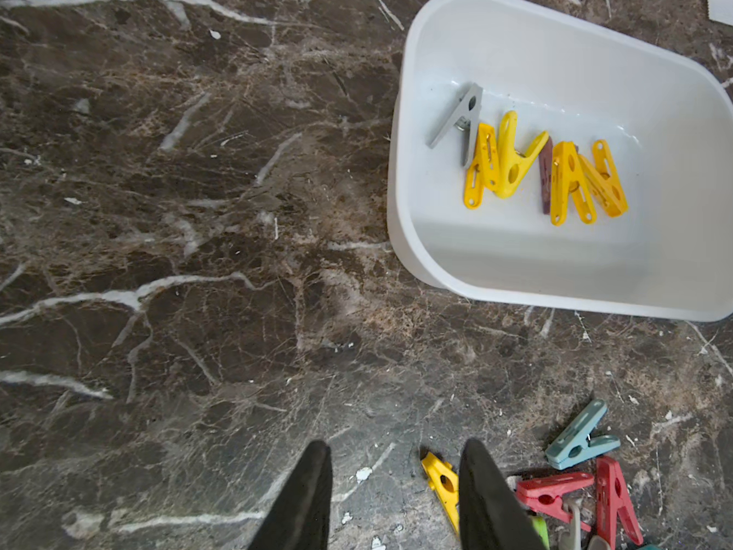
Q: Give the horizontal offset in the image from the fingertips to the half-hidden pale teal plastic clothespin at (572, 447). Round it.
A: 5 in to the right.
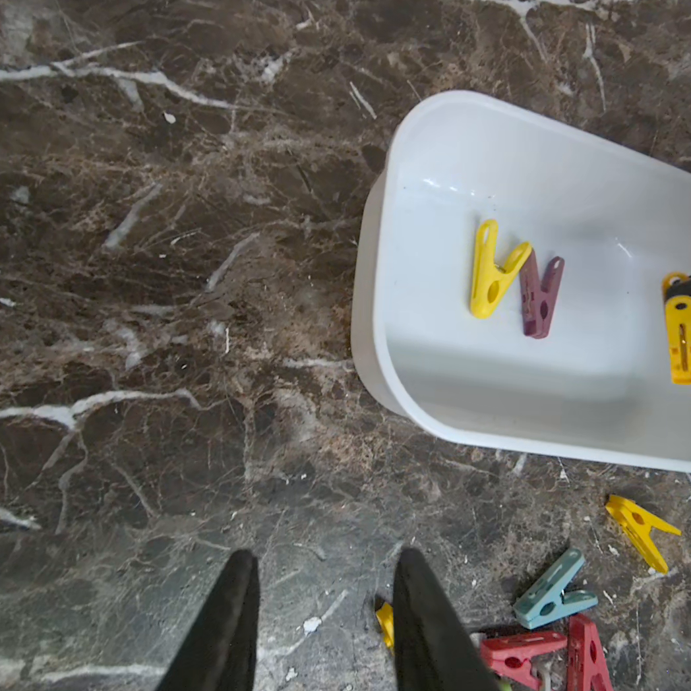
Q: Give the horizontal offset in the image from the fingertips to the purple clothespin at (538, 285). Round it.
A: 5 in to the right.
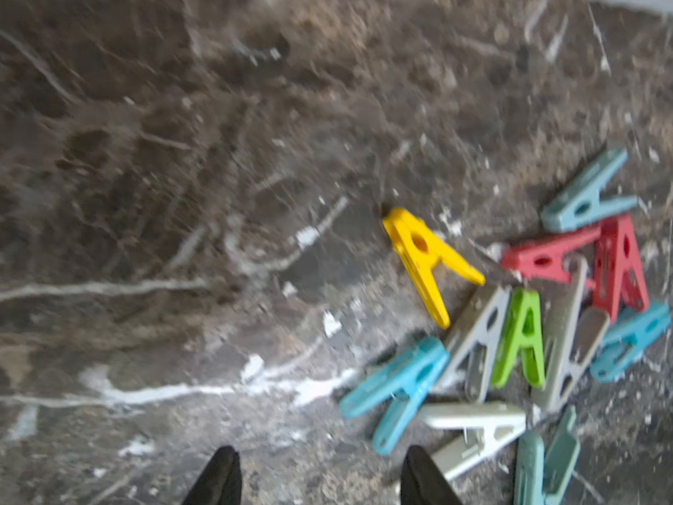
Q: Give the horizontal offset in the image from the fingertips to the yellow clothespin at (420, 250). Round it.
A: 2 in to the right.
